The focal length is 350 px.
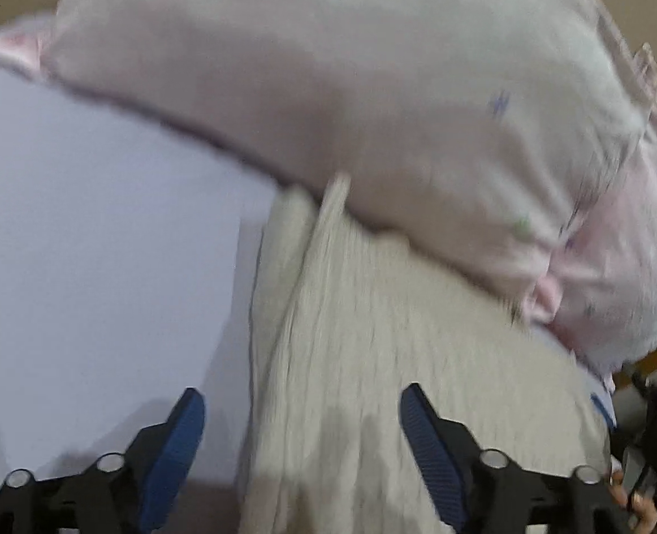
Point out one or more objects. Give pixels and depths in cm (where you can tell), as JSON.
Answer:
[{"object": "cream cable-knit sweater", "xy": [377, 386]}, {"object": "pale lavender sheet", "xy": [21, 272], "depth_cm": 10.2}]

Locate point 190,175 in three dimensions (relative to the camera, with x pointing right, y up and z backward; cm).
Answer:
(-7.8, 5.5, -18.7)

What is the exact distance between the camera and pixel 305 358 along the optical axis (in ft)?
0.54

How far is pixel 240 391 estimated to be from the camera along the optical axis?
136 millimetres

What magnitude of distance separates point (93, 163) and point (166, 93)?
0.237 ft

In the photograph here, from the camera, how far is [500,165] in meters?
0.24

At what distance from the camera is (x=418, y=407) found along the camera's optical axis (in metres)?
0.10

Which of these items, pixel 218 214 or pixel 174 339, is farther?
pixel 218 214

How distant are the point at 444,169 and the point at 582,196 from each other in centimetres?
19.5

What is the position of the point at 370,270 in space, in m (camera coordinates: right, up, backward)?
(0.028, -0.002, -0.235)

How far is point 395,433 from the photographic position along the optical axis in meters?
0.17

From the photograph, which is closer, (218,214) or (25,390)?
(25,390)

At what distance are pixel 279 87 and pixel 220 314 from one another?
13.6 cm

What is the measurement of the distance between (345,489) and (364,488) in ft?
0.04

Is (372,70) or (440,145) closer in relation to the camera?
(372,70)

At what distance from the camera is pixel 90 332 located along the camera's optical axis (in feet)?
0.36

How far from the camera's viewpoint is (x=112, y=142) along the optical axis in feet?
0.55

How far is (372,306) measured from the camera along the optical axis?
215 millimetres
